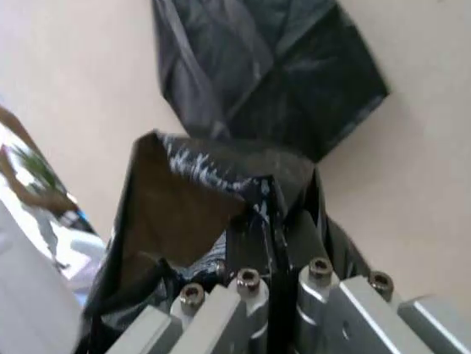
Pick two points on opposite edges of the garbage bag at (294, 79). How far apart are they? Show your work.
Physical span ≈ 35.3 cm
Edge pixels: (159, 79), (381, 79)
Span in pixels = 381 − 159 = 222 px
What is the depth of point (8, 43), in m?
0.62
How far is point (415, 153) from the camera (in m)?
0.40
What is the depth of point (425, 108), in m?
0.37
